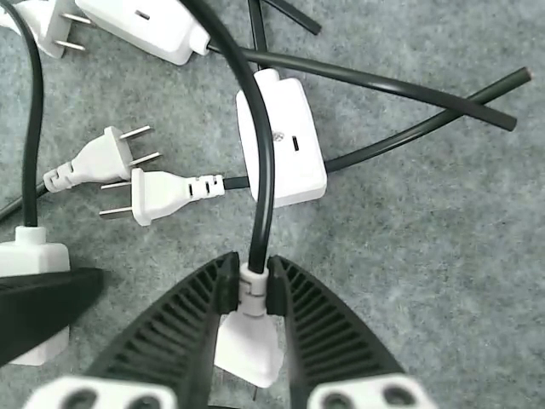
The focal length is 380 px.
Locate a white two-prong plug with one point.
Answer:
[246,340]

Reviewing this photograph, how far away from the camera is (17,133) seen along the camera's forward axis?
0.595 feet

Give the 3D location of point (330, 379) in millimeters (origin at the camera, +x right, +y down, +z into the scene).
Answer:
(10, 36, 80)

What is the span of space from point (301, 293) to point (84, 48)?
152 millimetres

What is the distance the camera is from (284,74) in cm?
17.6

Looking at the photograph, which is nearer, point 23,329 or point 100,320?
point 23,329

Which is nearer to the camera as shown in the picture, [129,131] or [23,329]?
[23,329]

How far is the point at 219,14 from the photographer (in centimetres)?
17.9

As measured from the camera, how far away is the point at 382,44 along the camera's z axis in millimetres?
175

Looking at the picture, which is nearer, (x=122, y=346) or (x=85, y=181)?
(x=122, y=346)

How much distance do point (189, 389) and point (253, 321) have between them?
0.178 feet

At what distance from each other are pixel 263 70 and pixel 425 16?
3.08 inches

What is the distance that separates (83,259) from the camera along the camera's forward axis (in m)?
0.177

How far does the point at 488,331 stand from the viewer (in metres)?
0.167

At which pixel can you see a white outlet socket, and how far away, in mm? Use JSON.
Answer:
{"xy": [282, 140], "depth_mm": 154}

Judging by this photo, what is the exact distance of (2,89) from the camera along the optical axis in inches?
7.20

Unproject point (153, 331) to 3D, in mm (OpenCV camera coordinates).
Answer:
(-30, 30, 90)

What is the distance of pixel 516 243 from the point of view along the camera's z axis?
16.8 cm

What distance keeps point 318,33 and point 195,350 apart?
0.148 metres
